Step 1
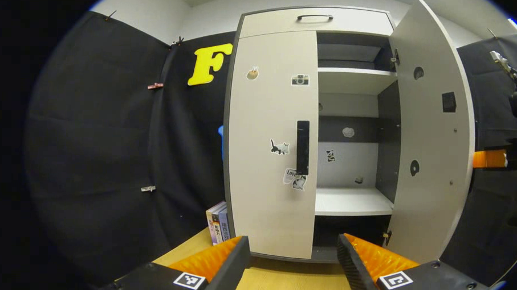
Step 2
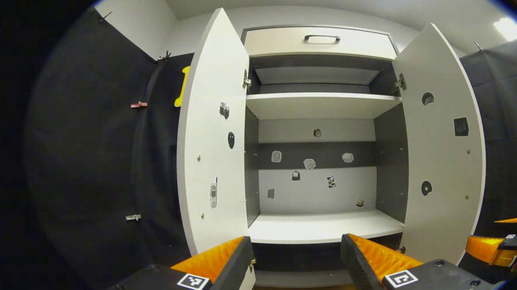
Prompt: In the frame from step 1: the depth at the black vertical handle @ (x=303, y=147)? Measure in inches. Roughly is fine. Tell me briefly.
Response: I'd say 17 inches.

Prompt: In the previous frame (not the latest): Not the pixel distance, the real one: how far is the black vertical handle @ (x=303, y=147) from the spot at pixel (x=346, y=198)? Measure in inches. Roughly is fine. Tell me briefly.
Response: About 12 inches apart.

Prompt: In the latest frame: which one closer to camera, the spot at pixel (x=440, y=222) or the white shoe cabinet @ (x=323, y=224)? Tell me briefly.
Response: The spot at pixel (x=440, y=222) is the nearer one.

